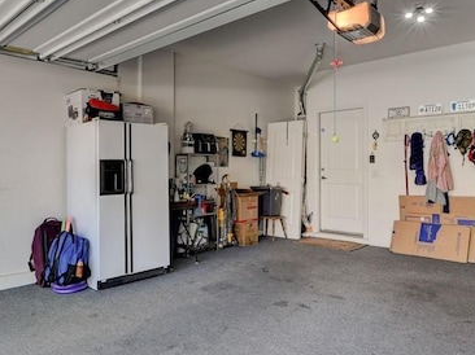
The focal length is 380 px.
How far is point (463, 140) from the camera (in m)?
5.38
